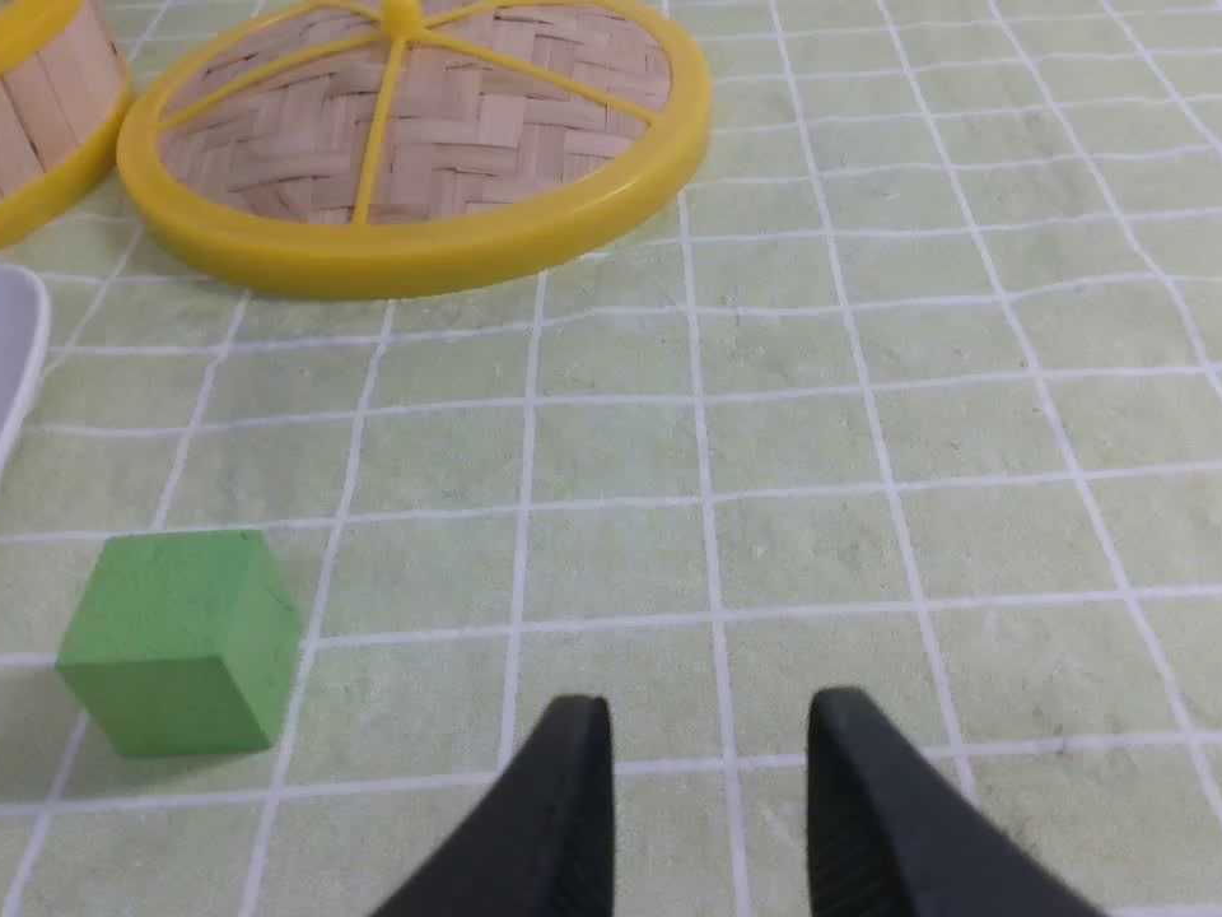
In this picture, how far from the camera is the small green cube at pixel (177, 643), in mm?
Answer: 235 millimeters
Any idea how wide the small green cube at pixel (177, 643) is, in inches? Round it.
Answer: 2 inches
